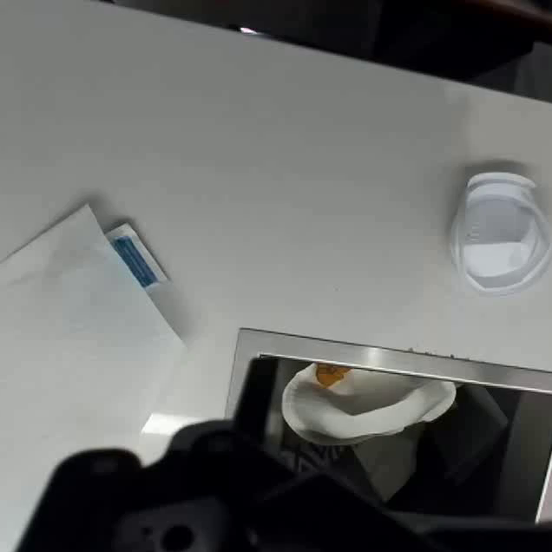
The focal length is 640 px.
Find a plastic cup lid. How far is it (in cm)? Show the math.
Location: (502, 234)
Endpoints: (501, 172), (501, 292)
Apparent span = 292 − 172 = 120 px
True span ≈ 9.1 cm
Depth = focal length × true span / apparent span = 640 × 9.1 / 120 = 48.5 cm
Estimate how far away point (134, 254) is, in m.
0.454
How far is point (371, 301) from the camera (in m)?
0.485
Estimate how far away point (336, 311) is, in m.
0.483
